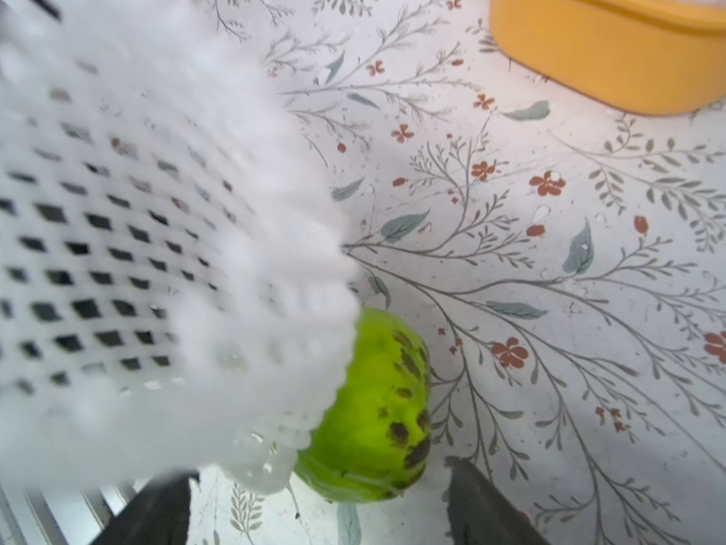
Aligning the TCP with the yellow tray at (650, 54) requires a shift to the right.
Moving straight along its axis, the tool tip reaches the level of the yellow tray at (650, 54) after 13.9 cm.
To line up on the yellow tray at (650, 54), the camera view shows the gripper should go up.
